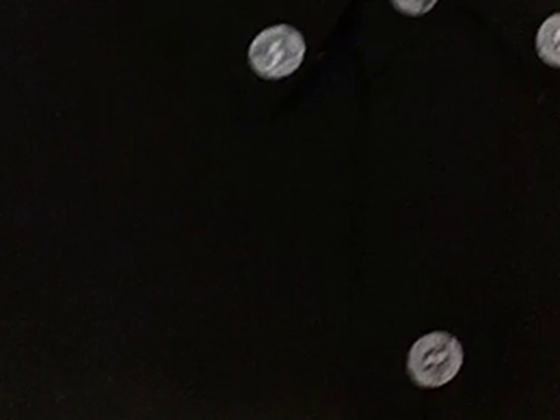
Depth reading at pixel (210, 195)? Report lengths in metres. No need to be exact.
Answer:
0.15 m
What's the camera depth reading for pixel (9, 228)? Report lengths in metres. No need to be exact.
Answer:
0.16 m
What's the distance to pixel (204, 267) from the camera position? Report lengths in metres. No need to be exact.
Answer:
0.15 m
Let me know whether pixel (258, 295) is farther from the camera than 0.3 m. True or false?
Answer:
False
Depth to pixel (539, 120), please. Report lengths in metres. No need to be exact.
Answer:
0.15 m
What's the straight distance from pixel (539, 120) over to pixel (9, 228)? Report lengths in metres. No need to be exact.
Answer:
0.12 m
What is the distance between pixel (210, 195) and pixel (372, 308), measured point to point? Report lengths in metres. No need to be exact.
Answer:
0.04 m
What distance separates pixel (325, 163) from the camera? Report lengths in metres. No need to be exact.
Answer:
0.15 m
